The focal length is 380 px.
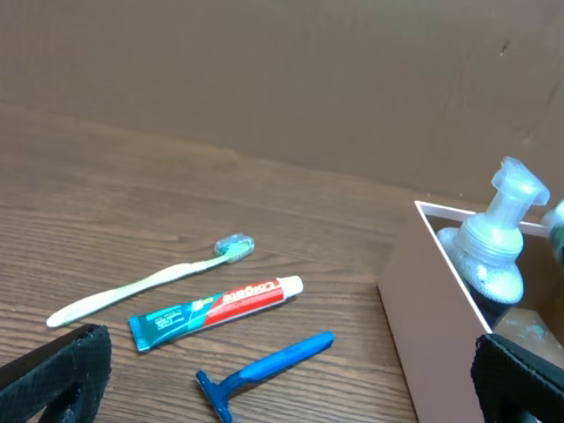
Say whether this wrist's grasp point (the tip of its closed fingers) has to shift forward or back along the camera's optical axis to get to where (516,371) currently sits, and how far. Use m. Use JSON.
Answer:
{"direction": "back", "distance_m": 0.019}

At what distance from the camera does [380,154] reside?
1.958ft

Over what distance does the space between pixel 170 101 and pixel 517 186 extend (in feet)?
1.565

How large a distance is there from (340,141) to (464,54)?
206 millimetres

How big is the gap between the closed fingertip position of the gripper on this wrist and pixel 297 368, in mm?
211

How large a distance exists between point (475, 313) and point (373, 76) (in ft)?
1.312

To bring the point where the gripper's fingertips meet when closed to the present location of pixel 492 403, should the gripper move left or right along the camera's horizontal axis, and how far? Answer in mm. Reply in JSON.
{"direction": "right", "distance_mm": 47}

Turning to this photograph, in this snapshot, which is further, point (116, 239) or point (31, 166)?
point (31, 166)

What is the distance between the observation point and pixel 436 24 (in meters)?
0.495

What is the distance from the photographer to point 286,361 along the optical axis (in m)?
0.278

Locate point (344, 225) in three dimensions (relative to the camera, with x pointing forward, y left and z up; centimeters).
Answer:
(48.1, -8.0, -1.7)

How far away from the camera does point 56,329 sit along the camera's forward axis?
10.80 inches

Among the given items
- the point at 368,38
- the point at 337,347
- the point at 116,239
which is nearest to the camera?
the point at 337,347

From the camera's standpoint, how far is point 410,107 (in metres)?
0.555

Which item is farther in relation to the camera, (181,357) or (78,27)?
(78,27)

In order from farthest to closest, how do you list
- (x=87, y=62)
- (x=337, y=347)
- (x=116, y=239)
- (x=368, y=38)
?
(x=87, y=62)
(x=368, y=38)
(x=116, y=239)
(x=337, y=347)

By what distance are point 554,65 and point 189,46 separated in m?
0.503

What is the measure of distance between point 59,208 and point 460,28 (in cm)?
53.1

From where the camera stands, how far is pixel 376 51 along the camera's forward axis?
20.31 inches

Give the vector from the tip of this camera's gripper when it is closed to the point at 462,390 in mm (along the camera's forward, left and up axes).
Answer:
(128, -106, -73)

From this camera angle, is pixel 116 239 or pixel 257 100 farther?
pixel 257 100

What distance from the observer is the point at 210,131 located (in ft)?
1.939

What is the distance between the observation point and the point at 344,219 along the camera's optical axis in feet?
1.624

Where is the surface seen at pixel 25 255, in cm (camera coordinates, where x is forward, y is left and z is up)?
(32.9, 21.9, -3.8)

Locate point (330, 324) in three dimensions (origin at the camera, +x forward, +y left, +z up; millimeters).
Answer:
(332, -43, -99)

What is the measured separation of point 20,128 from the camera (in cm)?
52.5

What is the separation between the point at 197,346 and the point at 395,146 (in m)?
0.435
